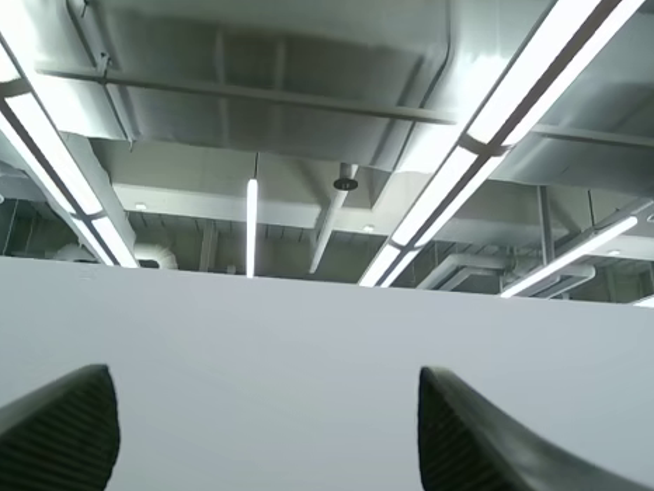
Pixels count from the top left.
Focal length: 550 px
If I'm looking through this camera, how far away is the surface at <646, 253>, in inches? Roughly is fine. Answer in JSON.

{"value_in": 143}

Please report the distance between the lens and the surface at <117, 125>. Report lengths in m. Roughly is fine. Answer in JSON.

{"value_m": 2.57}

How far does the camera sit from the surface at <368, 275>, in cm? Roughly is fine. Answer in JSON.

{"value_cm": 402}

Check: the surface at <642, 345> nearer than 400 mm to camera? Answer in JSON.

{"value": false}

